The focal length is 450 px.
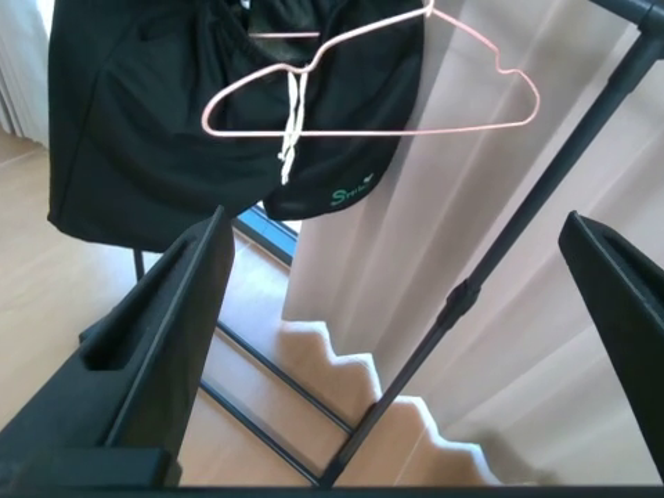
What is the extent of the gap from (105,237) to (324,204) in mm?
374

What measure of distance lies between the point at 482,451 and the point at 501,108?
1.015 meters

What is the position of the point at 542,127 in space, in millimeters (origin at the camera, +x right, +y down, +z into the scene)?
(315, -181, 646)

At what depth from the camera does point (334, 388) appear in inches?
52.65

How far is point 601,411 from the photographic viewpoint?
0.869 m

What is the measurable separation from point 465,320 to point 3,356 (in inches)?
46.37

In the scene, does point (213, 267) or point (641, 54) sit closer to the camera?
point (213, 267)

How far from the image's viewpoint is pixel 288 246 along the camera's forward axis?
5.124 ft

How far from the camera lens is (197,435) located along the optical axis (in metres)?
1.188

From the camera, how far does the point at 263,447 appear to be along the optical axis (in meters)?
1.202

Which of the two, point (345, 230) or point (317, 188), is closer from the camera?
point (317, 188)

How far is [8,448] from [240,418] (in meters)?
1.238

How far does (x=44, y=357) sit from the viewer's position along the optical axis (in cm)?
123.5

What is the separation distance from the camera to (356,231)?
41.73 inches

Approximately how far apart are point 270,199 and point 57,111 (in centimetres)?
32.3

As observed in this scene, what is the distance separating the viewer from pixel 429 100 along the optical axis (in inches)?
28.08

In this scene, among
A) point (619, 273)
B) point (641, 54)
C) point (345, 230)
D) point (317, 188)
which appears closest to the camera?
point (619, 273)

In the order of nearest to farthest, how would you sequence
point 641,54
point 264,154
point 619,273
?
point 619,273 → point 641,54 → point 264,154

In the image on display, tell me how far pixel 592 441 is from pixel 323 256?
746 millimetres

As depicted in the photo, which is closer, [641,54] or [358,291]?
[641,54]

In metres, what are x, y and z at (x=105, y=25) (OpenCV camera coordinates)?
(-0.255, -0.253, 0.524)

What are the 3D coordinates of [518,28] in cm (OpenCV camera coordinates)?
(26.1, -31.0, 60.8)

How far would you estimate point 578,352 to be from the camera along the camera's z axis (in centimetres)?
83.1
